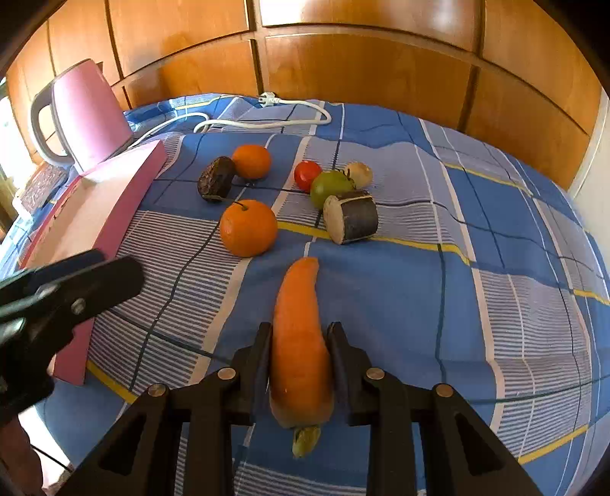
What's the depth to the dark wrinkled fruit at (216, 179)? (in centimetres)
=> 18.0 cm.
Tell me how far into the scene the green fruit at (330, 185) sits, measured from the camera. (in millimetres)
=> 165 mm.
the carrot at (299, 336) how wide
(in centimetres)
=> 2.5 cm.
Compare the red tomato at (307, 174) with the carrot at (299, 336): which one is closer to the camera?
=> The carrot.
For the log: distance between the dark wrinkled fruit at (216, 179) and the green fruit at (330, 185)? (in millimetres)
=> 95 mm.
